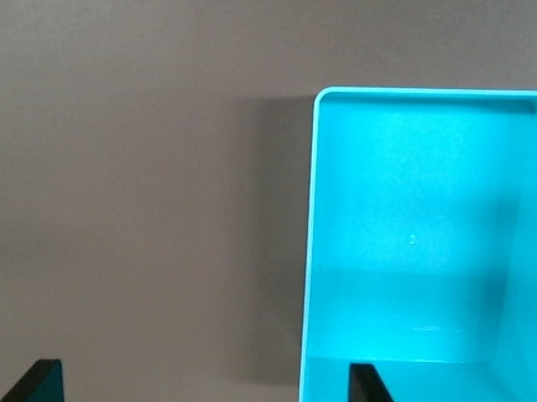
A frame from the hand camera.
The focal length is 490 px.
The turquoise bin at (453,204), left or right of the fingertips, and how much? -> right: 9.3in
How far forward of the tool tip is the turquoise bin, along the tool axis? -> 13.7in
